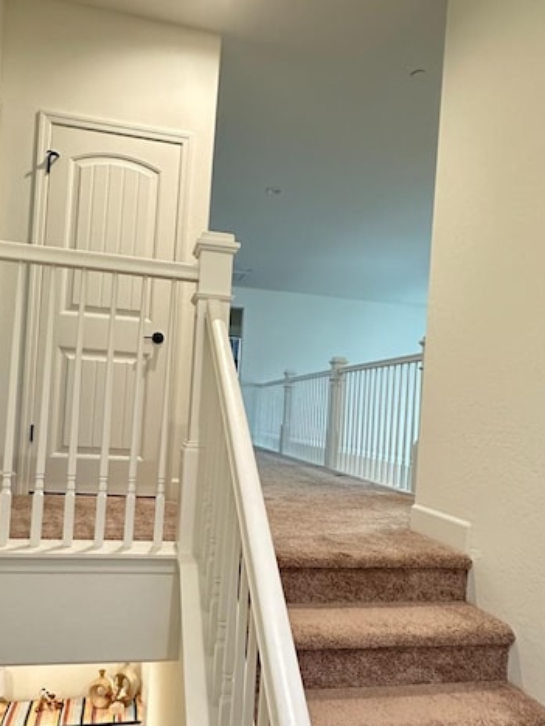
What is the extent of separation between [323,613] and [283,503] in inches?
50.2

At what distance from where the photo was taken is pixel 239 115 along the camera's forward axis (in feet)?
13.9

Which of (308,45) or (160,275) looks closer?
(160,275)

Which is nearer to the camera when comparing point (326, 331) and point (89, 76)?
point (89, 76)

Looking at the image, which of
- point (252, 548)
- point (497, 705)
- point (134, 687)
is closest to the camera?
point (252, 548)

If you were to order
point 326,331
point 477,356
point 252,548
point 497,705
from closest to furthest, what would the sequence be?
point 252,548 < point 497,705 < point 477,356 < point 326,331

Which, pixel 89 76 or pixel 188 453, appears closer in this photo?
pixel 188 453

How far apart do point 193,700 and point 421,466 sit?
4.84 ft

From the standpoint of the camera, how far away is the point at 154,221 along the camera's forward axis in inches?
126

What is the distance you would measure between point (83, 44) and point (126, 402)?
1.89 m

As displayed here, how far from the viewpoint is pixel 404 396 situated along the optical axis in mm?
3910

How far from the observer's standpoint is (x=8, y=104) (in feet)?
9.89

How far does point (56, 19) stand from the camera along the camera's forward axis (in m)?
3.11

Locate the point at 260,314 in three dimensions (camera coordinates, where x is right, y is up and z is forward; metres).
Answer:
(-0.21, 0.68, 8.77)

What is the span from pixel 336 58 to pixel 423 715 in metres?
3.32

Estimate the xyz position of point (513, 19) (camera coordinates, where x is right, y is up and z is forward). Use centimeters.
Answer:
(88, 125, 232)

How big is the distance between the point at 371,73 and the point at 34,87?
6.27 ft

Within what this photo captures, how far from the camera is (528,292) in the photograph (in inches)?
79.8

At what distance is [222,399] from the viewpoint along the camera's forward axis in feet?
5.14

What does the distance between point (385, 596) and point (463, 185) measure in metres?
1.66

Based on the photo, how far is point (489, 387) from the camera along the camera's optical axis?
216cm

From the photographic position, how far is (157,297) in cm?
310

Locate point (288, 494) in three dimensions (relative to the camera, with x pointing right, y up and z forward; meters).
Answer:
(0.09, -0.83, 3.56)
